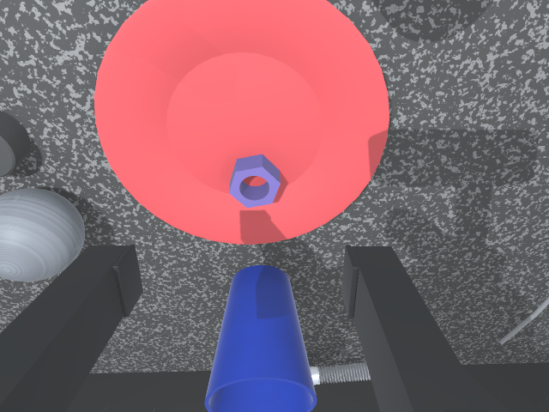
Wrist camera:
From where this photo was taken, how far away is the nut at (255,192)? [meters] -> 0.258 meters
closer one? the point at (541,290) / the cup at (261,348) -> The cup at (261,348)
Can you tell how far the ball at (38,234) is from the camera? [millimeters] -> 223 millimeters
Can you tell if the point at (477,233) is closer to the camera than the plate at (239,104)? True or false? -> False
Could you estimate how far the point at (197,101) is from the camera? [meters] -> 0.221 meters
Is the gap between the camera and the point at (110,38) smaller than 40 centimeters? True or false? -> True
